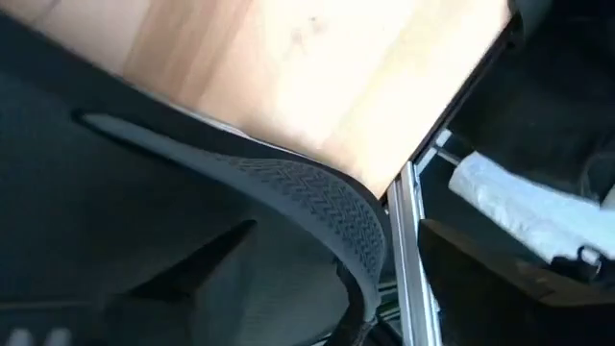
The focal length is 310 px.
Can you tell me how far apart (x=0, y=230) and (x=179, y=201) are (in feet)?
0.18

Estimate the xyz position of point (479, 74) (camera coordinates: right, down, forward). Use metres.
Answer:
(0.120, -0.072, 0.218)

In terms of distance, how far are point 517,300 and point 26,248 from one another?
14.8cm

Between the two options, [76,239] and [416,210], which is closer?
[76,239]

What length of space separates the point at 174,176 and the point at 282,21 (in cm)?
7.3

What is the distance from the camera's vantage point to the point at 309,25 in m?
0.12

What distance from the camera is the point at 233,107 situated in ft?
0.41

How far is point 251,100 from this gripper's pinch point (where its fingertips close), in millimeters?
64

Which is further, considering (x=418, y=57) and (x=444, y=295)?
(x=418, y=57)

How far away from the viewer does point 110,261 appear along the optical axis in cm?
12.8

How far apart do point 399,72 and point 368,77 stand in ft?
0.08

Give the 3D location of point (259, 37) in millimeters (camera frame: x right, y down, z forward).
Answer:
(-19, -52, 115)

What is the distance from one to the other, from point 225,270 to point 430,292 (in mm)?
192

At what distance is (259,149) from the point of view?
5.14 inches

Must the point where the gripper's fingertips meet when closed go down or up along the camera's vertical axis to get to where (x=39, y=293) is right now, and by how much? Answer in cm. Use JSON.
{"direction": "down", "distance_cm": 2.5}

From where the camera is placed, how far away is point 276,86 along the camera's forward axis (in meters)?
0.13

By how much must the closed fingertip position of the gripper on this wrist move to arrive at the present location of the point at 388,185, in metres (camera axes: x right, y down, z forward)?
(0.050, -0.012, 0.129)

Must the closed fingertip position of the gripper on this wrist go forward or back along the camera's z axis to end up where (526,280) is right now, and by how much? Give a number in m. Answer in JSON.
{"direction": "back", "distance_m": 0.044}

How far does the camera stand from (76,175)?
0.345 ft

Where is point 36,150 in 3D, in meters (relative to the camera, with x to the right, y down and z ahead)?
(-0.084, -0.008, 0.095)

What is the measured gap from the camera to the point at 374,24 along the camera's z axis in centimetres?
14.3

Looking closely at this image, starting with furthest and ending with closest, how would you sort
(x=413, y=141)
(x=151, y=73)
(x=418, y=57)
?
(x=413, y=141), (x=418, y=57), (x=151, y=73)

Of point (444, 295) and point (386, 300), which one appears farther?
point (386, 300)

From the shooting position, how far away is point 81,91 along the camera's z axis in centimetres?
9.3

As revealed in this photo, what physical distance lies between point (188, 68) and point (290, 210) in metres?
0.06

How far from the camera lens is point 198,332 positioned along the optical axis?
2.42 inches

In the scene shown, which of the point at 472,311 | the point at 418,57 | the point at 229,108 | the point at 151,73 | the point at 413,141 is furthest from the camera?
the point at 413,141
